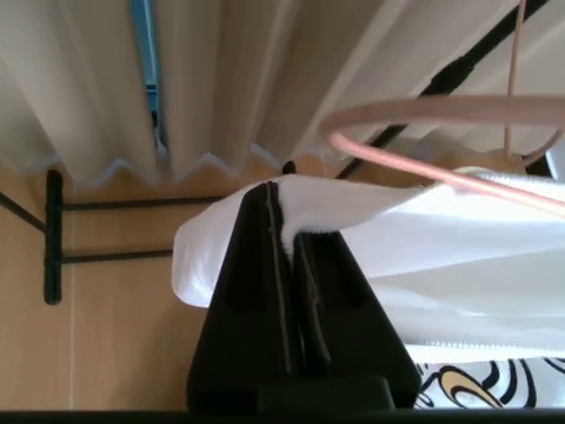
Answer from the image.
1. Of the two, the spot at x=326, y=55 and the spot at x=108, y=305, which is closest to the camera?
spot at x=326, y=55
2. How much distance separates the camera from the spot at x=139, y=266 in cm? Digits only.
112.6
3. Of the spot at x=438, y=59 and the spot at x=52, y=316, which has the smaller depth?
spot at x=438, y=59
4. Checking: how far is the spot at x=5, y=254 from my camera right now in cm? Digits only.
103.9
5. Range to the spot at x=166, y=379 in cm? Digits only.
105.3
